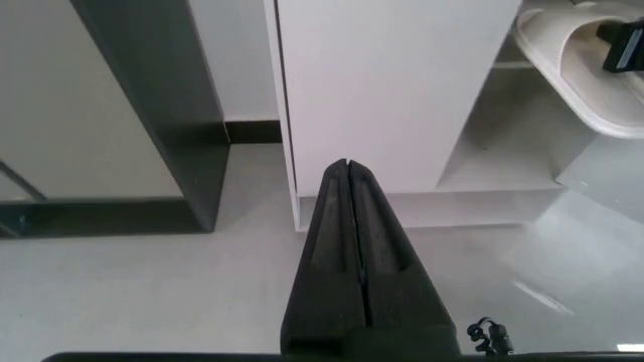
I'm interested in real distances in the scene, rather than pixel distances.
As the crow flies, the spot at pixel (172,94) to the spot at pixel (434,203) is 57.7 centimetres.
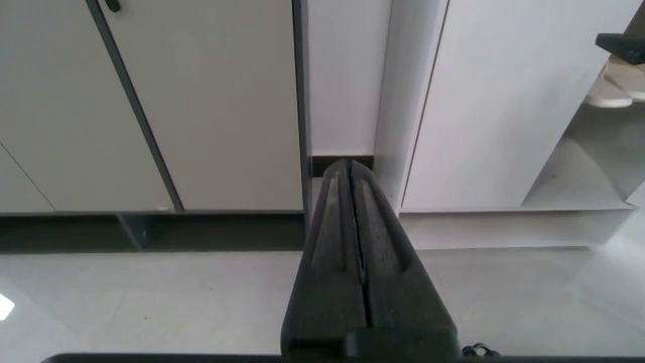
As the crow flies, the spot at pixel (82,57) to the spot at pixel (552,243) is 103.7 centimetres.
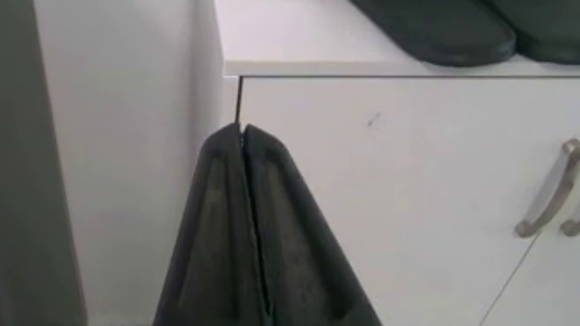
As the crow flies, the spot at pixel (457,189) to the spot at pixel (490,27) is 13.8 centimetres.
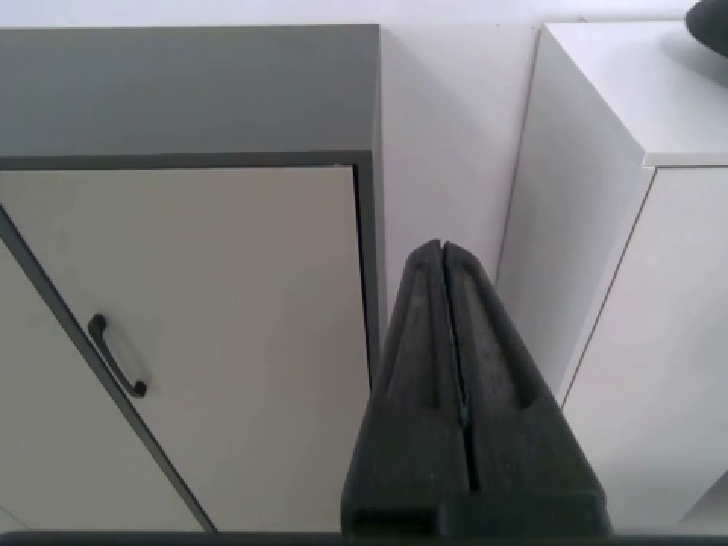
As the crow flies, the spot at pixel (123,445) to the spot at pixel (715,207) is 67.1 centimetres.
